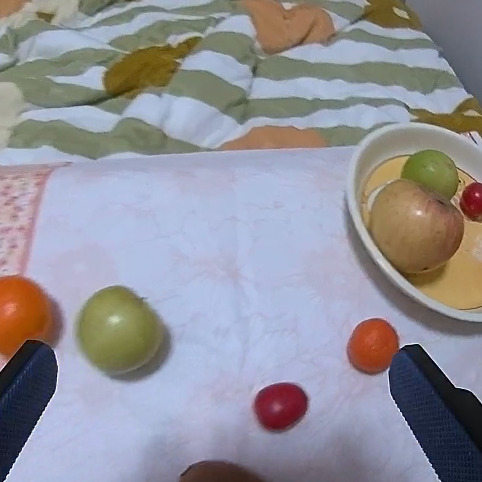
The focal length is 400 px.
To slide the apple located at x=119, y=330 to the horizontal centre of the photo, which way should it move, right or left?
Right
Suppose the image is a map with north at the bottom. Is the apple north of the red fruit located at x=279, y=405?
No
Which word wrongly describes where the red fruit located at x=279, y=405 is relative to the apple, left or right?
Left
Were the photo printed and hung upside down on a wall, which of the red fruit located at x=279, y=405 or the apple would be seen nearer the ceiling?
The red fruit
